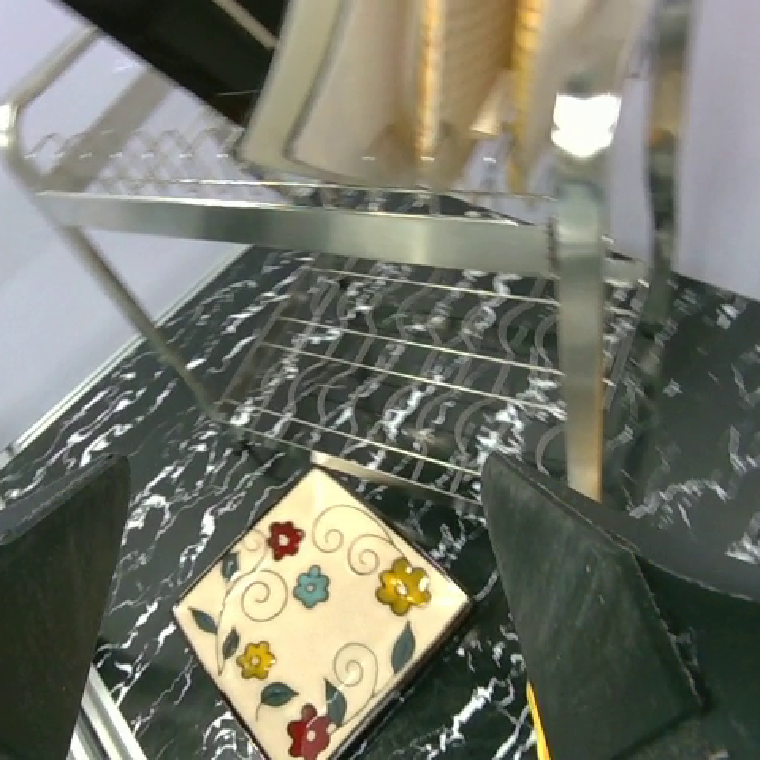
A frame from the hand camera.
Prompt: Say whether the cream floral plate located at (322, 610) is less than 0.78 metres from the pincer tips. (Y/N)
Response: Y

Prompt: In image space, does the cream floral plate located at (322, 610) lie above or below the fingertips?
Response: below

